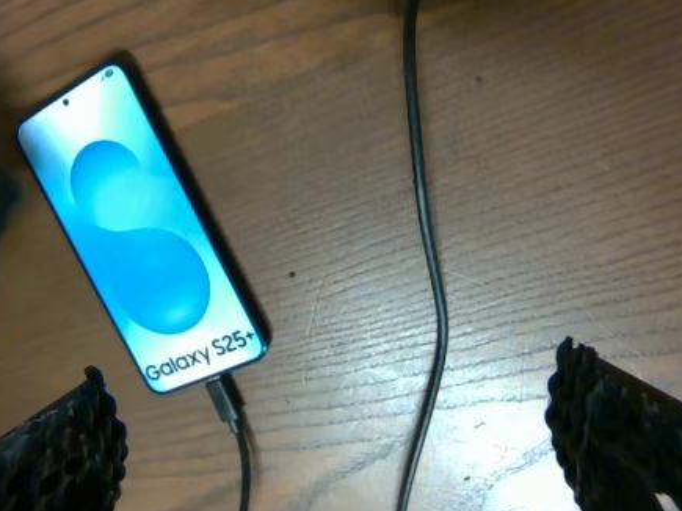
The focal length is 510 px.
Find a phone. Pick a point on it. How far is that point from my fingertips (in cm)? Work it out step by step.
Where the fingertips would meet: at (317, 416), depth ≈ 9.5 cm
Phone: at (115, 179), depth ≈ 24.6 cm
Forward = object depth − fingertip depth = 24.6 − 9.5 = 15.1 cm
Right of the fingertips ≈ -9.8 cm
Down from the fingertips ≈ -5.9 cm
Total distance = √(forward² + right² + down²) = √(15.1² + (-9.8)² + (-5.9)²) = 18.9 cm
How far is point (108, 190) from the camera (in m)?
0.25
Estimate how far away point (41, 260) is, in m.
0.28
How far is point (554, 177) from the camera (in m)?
0.21
